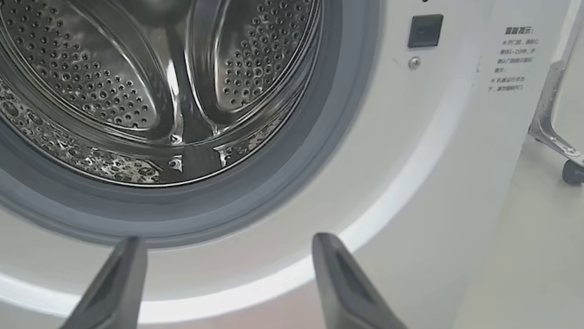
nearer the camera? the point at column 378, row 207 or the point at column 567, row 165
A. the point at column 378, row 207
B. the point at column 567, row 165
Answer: A
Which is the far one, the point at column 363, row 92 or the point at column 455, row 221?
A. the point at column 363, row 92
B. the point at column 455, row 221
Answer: B
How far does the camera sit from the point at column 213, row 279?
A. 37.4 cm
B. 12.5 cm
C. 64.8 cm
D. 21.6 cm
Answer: A
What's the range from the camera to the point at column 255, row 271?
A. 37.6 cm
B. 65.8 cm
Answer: A
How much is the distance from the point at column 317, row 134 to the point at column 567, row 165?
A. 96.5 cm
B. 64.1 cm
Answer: A
